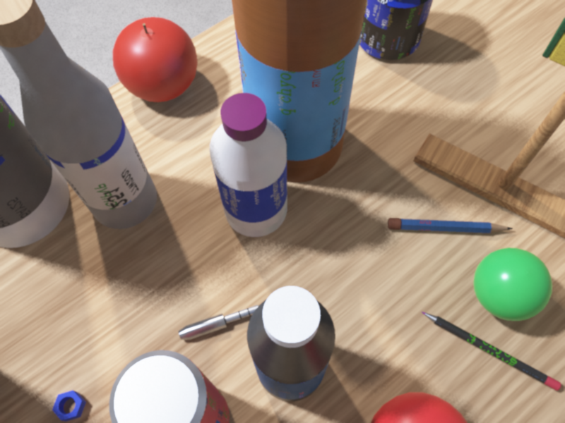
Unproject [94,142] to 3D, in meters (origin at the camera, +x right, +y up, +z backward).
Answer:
(-0.126, 0.047, -0.369)

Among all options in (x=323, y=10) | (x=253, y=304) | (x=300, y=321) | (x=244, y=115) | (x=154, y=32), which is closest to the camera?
(x=300, y=321)

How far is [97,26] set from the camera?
1.56m

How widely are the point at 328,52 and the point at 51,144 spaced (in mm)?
190

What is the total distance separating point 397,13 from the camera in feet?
1.63

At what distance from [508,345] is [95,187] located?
345mm

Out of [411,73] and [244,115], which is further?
[411,73]

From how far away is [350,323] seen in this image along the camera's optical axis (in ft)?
1.47

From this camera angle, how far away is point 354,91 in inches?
21.46

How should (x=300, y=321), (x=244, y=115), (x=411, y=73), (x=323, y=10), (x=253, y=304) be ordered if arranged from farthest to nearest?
(x=411, y=73), (x=253, y=304), (x=244, y=115), (x=323, y=10), (x=300, y=321)

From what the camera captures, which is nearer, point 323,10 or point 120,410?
point 120,410

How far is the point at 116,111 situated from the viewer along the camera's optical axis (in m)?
0.38

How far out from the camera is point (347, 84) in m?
0.40

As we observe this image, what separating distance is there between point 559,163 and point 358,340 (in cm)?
25.4

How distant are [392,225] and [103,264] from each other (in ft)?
0.82

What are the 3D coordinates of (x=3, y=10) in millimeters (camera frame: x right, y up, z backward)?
(-145, 104, -286)

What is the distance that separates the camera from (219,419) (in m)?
0.36

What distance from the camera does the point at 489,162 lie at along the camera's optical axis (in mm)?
497

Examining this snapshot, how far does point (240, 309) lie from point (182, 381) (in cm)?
15.5

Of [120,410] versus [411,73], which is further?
[411,73]

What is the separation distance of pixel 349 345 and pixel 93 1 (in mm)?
1494

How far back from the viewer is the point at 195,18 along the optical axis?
1.57 m

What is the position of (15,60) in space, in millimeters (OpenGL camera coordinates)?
(-150, 84, -308)
